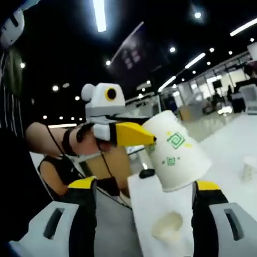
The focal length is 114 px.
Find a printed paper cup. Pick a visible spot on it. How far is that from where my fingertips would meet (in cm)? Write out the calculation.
Where the fingertips would meet: at (152, 176), depth ≈ 12.8 cm
Printed paper cup: at (175, 152), depth ≈ 11.3 cm
Forward = object depth − fingertip depth = 11.3 − 12.8 = -1.5 cm
Right of the fingertips ≈ 2.2 cm
Down from the fingertips ≈ -3.2 cm
Distance = √(forward² + right² + down²) = √((-1.5)² + 2.2² + (-3.2)²) = 4.2 cm
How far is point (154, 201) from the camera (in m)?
0.375
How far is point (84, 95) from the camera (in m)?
0.204
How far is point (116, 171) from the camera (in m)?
1.973
